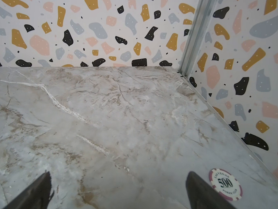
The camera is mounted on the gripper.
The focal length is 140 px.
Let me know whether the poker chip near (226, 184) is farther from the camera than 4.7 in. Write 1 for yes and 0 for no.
1
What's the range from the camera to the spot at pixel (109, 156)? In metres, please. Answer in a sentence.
From the viewpoint of this photo, the spot at pixel (109, 156) is 0.218 m away.
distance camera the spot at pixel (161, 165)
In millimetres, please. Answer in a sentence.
The range from the camera to the spot at pixel (161, 165) is 223 mm.
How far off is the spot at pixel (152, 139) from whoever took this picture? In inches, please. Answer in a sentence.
Along the camera's viewing axis, the spot at pixel (152, 139) is 10.1 in out.
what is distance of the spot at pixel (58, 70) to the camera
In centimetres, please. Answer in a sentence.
The depth of the spot at pixel (58, 70) is 40.4 cm.
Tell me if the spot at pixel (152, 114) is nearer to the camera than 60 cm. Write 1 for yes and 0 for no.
1
